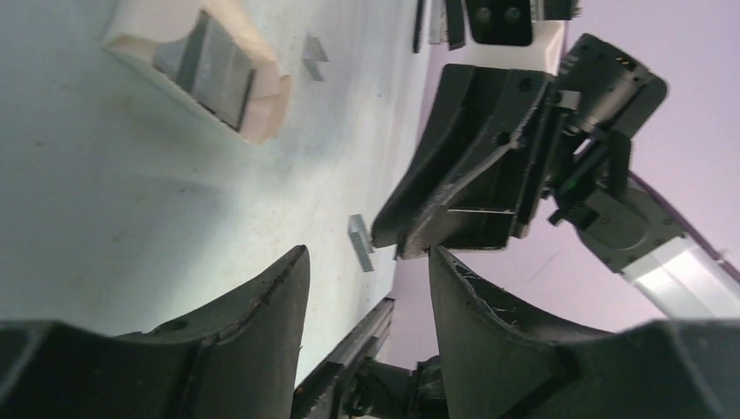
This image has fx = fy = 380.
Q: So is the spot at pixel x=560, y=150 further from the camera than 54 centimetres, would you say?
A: No.
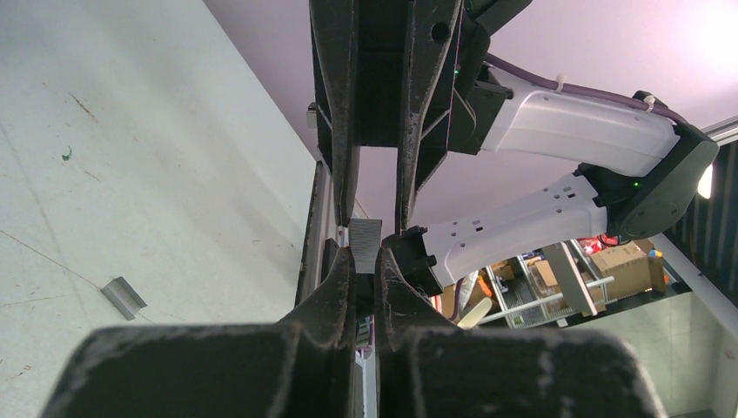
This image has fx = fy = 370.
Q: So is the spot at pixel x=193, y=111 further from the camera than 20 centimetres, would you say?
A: Yes.
